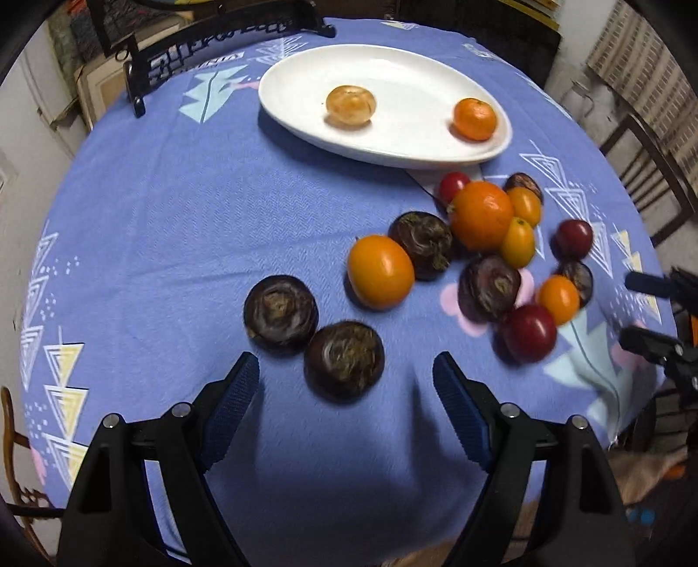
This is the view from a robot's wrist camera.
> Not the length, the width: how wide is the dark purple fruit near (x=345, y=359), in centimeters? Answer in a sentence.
A gripper closing on the dark purple fruit near (x=345, y=359) needs an opening of about 4.0 centimeters.
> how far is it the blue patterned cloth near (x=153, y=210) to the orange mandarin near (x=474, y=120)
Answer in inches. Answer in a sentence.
Measured point to point, the blue patterned cloth near (x=153, y=210) and the orange mandarin near (x=474, y=120) are 11.4 inches apart.
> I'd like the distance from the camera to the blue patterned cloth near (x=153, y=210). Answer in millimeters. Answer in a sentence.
Looking through the camera, the blue patterned cloth near (x=153, y=210) is about 174 millimeters away.
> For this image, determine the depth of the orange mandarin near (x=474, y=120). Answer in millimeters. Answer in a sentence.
From the viewpoint of this photo, the orange mandarin near (x=474, y=120) is 188 millimeters away.
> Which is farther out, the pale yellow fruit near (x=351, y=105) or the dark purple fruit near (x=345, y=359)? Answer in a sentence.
For the pale yellow fruit near (x=351, y=105) versus the dark purple fruit near (x=345, y=359), the deeper object is the pale yellow fruit.
